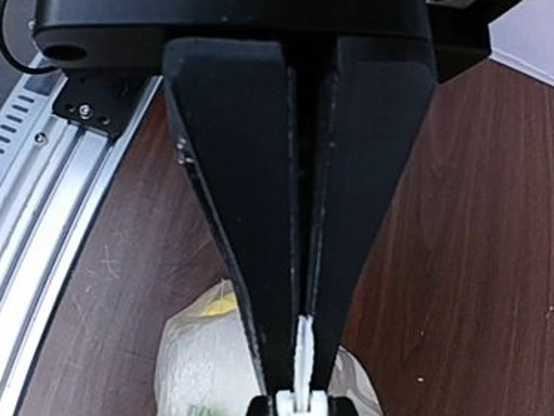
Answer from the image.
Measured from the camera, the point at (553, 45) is 53.0 cm away.
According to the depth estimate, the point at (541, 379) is 39.3 cm from the camera.
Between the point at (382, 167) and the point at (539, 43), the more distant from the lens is the point at (539, 43).
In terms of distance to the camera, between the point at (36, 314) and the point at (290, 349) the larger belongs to the point at (36, 314).
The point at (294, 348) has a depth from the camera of 9.3 cm.
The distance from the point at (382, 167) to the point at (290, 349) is 3.8 cm.
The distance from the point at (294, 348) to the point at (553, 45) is 59.3 cm.
